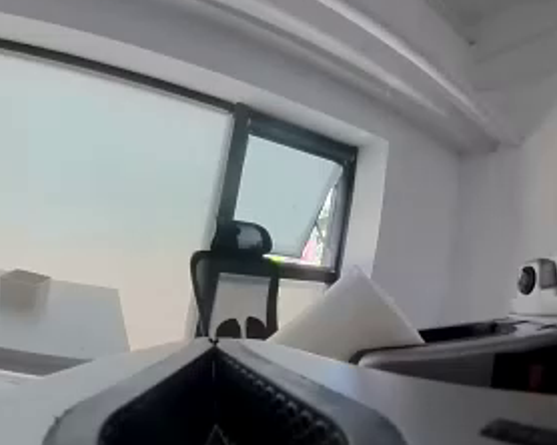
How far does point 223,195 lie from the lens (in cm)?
153.8

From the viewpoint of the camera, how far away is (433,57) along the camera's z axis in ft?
4.282

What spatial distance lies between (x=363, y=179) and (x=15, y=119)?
2.012 m

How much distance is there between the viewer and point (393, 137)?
188.1cm

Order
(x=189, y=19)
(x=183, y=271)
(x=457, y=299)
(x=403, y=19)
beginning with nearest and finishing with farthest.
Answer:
(x=189, y=19)
(x=183, y=271)
(x=403, y=19)
(x=457, y=299)

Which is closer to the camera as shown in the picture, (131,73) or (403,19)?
(131,73)

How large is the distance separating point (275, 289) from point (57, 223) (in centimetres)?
109.5

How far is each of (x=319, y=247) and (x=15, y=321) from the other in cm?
179.7

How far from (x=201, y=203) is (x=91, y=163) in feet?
2.001

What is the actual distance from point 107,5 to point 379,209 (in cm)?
178.0

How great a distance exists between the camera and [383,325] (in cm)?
14.3

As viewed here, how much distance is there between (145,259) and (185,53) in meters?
1.021

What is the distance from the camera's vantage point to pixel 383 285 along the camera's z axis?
6.129ft

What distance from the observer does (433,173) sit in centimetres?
216.3

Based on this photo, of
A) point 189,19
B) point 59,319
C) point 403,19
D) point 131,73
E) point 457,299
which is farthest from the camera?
point 457,299

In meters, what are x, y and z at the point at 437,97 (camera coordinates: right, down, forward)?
(0.987, -0.728, 1.687)

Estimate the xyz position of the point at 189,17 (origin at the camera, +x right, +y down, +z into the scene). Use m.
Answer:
(-0.369, -0.922, 1.125)

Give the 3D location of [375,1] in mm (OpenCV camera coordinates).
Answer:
(688, -1401, 1665)

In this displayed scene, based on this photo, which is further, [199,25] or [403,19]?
[403,19]

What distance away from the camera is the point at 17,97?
3.330 ft

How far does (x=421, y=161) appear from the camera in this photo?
81.32 inches

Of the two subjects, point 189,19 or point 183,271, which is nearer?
point 189,19

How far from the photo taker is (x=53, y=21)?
81.6 centimetres
